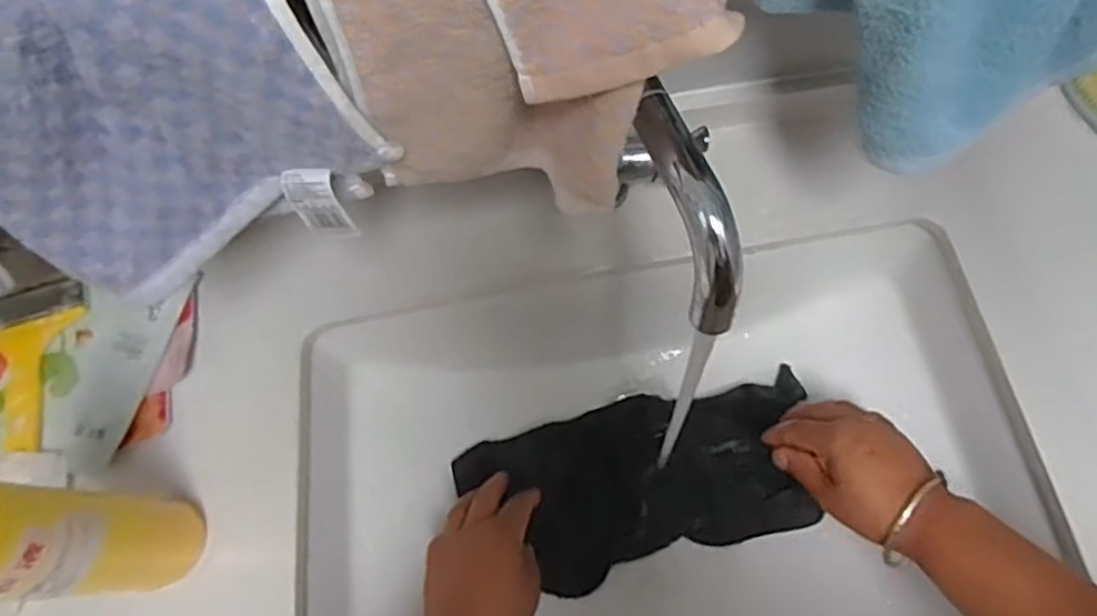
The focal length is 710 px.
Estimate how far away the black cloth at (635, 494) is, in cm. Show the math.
Endpoints: (460, 497), (806, 392)
Real size ≈ 31.6 cm
Size in pixels = √((806 - 460)² + (497 - 392)²) = 362 px
Depth = focal length · real size / size in pixels = 710 · 31.6 / 362 = 62.0 cm
